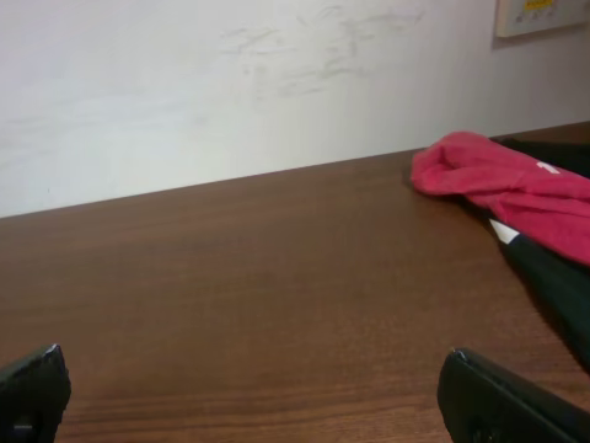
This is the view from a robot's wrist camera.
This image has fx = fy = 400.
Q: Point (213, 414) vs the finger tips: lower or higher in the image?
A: Lower
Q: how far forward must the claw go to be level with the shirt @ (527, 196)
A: Approx. 28.5 cm
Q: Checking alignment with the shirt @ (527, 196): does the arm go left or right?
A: Right
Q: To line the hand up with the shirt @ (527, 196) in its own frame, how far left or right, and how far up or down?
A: Right 26.1 cm, then down 6.5 cm
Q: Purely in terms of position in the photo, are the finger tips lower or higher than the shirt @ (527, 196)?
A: Lower
